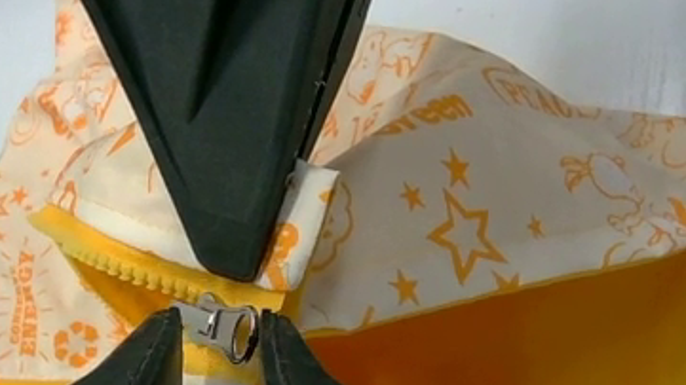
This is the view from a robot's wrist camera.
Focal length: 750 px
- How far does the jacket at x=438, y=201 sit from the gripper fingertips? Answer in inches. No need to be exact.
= 3
